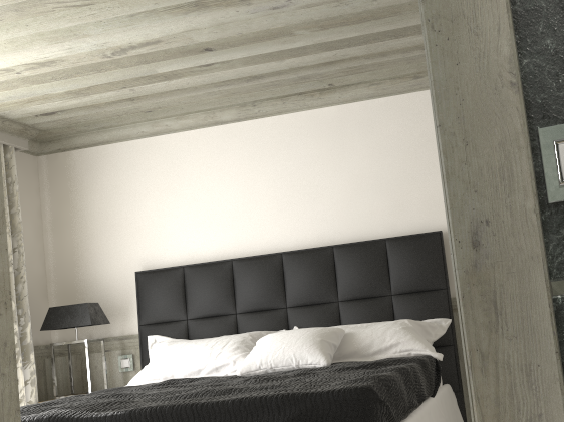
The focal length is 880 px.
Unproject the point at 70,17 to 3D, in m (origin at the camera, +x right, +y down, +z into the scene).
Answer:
(-1.10, -1.01, 4.68)

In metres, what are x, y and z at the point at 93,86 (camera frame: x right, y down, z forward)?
(-1.25, -0.83, 5.93)

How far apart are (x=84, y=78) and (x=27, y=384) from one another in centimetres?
235

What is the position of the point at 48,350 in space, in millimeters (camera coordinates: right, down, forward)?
(-1858, 1115, 7094)

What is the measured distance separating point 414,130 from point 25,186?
314 centimetres

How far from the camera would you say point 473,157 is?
1507 millimetres

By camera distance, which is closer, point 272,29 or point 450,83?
point 450,83

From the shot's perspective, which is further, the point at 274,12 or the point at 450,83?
the point at 274,12

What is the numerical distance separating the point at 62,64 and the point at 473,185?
4.34m

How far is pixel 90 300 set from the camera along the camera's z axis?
23.3ft

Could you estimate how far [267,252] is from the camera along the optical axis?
6.73m

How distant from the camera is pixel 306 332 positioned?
5689 mm

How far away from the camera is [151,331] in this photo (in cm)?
679

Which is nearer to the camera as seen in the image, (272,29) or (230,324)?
(272,29)

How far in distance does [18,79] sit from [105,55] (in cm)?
68

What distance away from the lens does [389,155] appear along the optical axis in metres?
6.53

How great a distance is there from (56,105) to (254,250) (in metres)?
1.79

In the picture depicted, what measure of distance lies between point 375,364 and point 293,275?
1.72 meters

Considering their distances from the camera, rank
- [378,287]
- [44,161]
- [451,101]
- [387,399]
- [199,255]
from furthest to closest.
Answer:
1. [44,161]
2. [199,255]
3. [378,287]
4. [387,399]
5. [451,101]

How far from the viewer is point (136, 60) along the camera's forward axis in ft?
18.0

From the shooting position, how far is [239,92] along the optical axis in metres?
6.43

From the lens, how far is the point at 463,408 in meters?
6.06

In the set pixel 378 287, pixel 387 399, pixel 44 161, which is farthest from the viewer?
pixel 44 161
